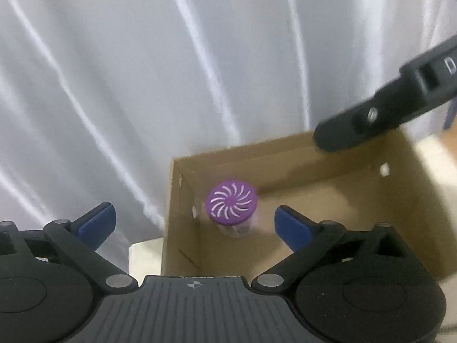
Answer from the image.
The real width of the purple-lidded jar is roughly 6.2 cm.
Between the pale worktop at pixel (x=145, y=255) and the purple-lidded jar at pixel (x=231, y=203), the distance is 15.5 cm.
